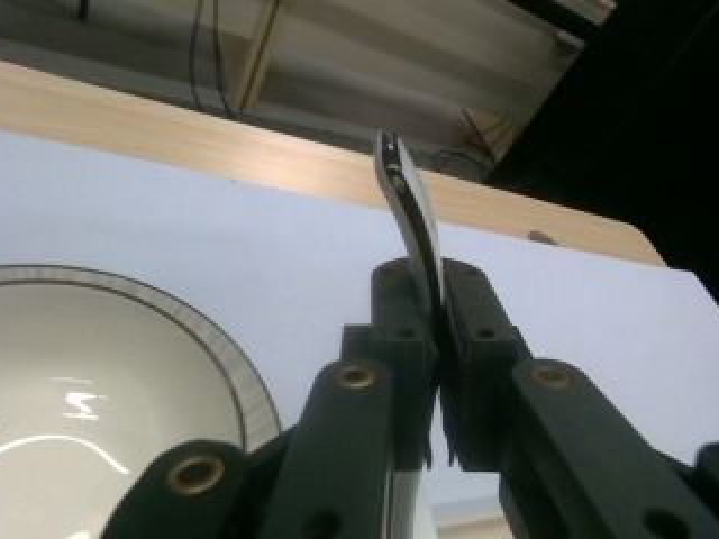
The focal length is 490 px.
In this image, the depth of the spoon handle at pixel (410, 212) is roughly 0.087 metres.
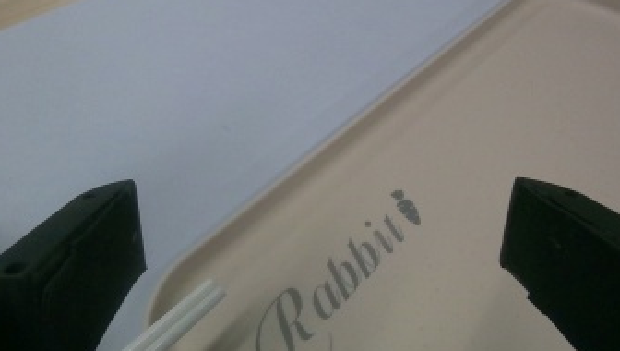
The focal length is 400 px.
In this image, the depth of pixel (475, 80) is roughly 0.249 metres.
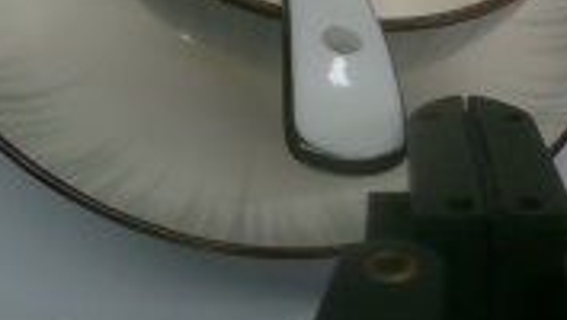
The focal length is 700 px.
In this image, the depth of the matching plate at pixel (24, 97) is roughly 0.163 metres.
